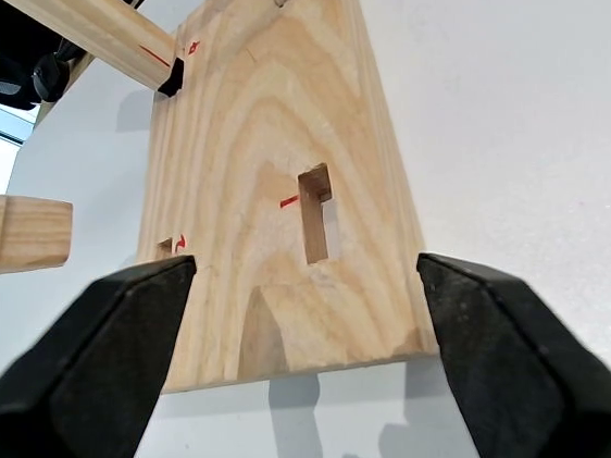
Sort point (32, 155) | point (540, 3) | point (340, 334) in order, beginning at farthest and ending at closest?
point (32, 155) > point (540, 3) > point (340, 334)

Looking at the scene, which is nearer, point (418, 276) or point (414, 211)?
point (418, 276)

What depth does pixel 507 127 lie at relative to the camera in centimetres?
11.1

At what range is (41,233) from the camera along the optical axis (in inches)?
5.56

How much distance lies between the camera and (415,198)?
121mm

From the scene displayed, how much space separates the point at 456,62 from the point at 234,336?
133 mm

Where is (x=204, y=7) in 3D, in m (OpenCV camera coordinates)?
(-0.065, -0.142, 0.219)

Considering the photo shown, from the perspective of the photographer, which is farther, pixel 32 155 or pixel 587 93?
pixel 32 155

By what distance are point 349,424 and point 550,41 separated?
144 millimetres

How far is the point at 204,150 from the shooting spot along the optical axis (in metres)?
0.167

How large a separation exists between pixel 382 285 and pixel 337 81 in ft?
0.269

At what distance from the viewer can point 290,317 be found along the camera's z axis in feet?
0.351

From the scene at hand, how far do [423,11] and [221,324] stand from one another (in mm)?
156

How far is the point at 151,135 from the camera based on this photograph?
0.208 m

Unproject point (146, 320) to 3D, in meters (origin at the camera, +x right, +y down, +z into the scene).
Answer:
(-0.035, 0.020, 0.072)

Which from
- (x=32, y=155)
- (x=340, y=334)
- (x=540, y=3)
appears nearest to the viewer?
(x=340, y=334)

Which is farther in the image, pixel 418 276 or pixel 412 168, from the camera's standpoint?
pixel 412 168

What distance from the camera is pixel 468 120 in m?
0.119

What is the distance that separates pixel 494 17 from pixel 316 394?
0.154 m

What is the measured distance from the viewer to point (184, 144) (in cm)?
18.1

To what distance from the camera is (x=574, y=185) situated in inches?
3.74

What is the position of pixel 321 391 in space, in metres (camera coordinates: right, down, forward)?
(0.006, 0.060, 0.119)

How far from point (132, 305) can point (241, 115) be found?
114 mm
